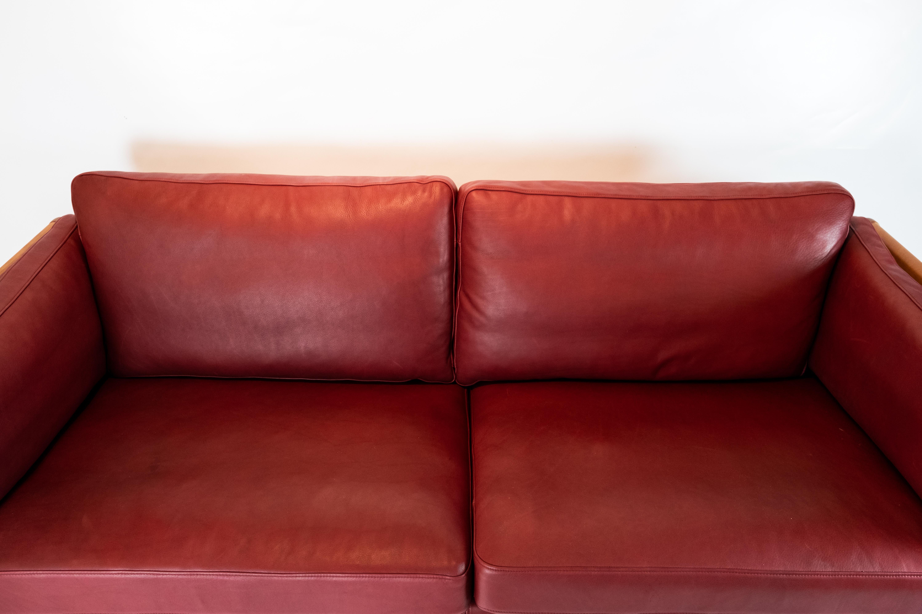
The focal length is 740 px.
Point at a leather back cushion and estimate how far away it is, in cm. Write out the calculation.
Location: (643, 278)
Edges: (460, 289), (831, 267)
Apparent size = √((831 − 460)² + (289 − 267)²) = 372 px
Actual size ≈ 66.0 cm
Depth = focal length × actual size ÷ apparent size = 740 × 66.0 ÷ 372 = 131.3 cm
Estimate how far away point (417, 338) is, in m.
1.351
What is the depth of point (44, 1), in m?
1.404
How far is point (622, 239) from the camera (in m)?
1.289
